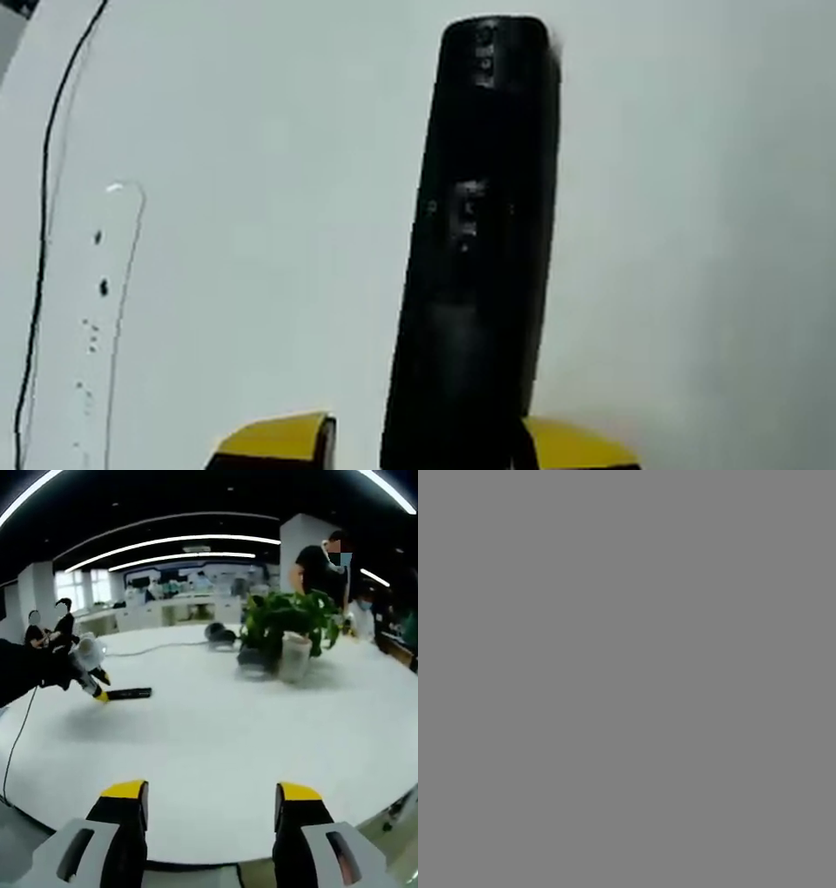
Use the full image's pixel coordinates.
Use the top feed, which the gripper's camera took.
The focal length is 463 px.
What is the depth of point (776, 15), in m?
0.127
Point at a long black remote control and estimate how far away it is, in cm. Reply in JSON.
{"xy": [469, 259], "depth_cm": 13.0}
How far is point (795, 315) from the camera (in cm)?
10.4
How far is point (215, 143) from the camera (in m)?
0.210
